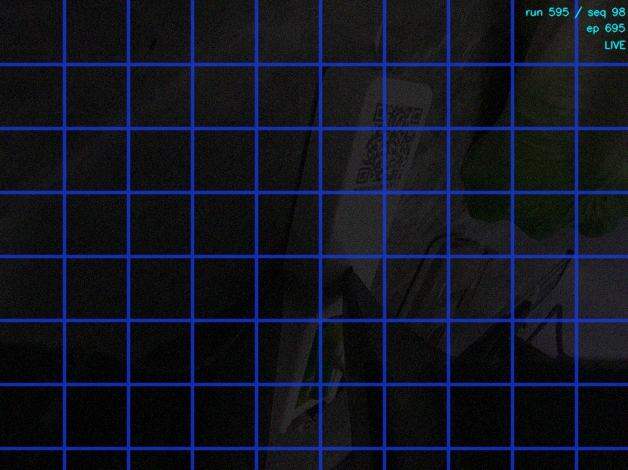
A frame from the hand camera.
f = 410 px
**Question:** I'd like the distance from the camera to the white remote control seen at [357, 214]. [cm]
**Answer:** The depth is 13.6 cm.

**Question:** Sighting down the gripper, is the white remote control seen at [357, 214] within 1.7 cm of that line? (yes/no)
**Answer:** No

